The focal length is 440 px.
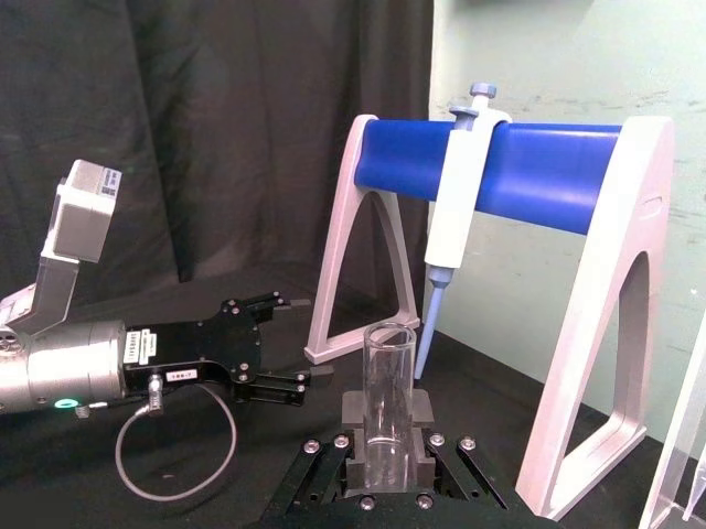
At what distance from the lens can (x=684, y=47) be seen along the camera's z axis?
53.9cm

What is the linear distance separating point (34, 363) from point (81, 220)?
12.2 cm

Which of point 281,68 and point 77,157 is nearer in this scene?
point 77,157

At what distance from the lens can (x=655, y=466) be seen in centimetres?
36.1

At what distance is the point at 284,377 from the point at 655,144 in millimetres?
281

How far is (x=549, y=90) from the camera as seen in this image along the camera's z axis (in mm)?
679

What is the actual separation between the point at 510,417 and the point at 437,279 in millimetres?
184

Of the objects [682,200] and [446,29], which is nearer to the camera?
[682,200]

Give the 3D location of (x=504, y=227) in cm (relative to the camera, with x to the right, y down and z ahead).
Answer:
(28.5, -7.0, 80.8)

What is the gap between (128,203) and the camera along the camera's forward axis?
65.7 centimetres

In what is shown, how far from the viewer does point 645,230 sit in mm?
265

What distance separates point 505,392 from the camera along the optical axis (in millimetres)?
459

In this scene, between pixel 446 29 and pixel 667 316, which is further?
pixel 446 29

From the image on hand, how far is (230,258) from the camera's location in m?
0.799

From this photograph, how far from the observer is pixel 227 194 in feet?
2.480

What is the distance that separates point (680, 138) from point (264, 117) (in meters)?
0.613

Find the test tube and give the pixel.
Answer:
[388,390]

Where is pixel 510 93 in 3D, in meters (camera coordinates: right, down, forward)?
(0.268, -0.292, 0.731)
